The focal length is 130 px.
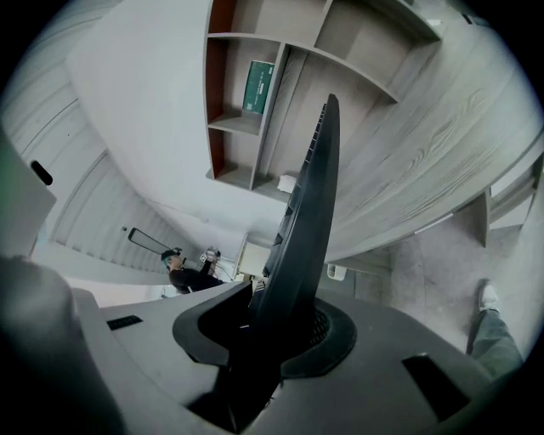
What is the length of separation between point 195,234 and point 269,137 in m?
2.555

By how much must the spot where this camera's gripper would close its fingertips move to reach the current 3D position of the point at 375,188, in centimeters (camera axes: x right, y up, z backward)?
(28.1, 13.0, -17.3)

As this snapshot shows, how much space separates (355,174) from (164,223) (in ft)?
10.208

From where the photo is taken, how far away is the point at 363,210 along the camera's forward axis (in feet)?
1.012

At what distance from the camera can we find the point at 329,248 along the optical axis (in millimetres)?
420

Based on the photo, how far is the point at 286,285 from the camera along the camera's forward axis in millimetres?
79

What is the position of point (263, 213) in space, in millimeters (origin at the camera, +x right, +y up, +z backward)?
(-58, 35, -1136)

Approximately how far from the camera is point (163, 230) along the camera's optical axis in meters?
2.260

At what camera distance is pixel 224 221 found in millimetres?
1472

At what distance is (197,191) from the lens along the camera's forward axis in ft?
3.483

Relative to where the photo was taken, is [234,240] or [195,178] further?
[234,240]

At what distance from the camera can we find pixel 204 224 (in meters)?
1.746

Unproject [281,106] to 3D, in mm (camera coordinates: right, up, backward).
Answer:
(43, 423, -401)

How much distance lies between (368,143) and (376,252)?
0.709m

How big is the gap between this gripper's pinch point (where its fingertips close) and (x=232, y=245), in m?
2.458

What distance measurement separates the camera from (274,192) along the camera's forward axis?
731mm

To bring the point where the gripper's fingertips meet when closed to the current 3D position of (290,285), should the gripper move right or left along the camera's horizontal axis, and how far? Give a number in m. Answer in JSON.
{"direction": "right", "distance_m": 0.020}

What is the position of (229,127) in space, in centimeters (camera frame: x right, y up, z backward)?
(-15.5, 33.6, -41.4)

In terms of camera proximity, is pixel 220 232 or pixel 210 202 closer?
pixel 210 202

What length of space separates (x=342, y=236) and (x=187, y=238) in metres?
3.555

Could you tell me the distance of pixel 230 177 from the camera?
70.5 centimetres

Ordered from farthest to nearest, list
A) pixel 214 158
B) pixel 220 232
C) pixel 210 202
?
pixel 220 232 > pixel 210 202 > pixel 214 158

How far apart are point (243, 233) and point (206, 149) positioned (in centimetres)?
117.4

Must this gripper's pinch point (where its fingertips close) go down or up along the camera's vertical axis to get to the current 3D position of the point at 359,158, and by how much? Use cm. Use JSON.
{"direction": "up", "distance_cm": 25.4}

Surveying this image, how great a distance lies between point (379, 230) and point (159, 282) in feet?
12.514

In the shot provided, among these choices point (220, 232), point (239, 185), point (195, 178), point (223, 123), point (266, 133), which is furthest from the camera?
point (220, 232)
